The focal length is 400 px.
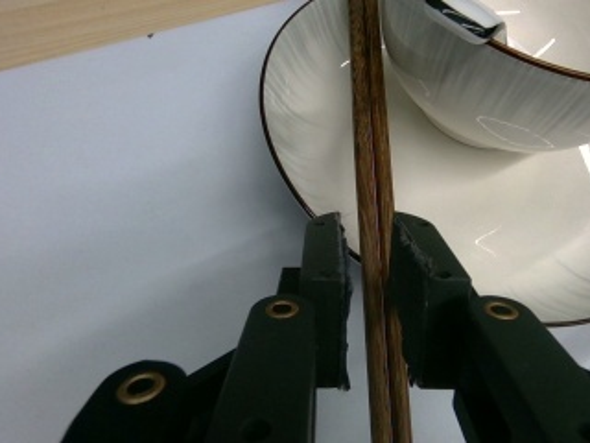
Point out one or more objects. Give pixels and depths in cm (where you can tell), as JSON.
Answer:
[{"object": "white spoon", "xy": [461, 17]}, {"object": "white bowl", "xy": [568, 83], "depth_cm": 10.7}, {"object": "white saucer", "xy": [329, 120], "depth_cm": 17.9}]

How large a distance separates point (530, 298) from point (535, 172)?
66 mm

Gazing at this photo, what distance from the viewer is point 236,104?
0.621 ft

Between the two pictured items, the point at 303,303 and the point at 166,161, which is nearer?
the point at 303,303

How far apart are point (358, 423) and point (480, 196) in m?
0.103

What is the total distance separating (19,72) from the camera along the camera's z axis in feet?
0.627

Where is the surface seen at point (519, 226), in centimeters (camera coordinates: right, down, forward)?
(9.4, 0.2, 15.9)

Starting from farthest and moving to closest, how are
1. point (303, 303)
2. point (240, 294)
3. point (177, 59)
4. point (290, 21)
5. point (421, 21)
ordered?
1. point (177, 59)
2. point (290, 21)
3. point (240, 294)
4. point (421, 21)
5. point (303, 303)

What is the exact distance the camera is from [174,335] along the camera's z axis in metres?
0.139

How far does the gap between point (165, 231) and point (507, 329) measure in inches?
4.99

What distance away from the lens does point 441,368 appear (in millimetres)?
76

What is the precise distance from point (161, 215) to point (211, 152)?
0.035 m

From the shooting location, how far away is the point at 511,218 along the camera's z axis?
160mm

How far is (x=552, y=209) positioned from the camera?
163mm

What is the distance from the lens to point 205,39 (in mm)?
210

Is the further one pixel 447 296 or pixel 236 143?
pixel 236 143

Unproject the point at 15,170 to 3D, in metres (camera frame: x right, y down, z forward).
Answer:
(-0.109, -0.020, 0.166)

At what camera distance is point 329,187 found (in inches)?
6.37
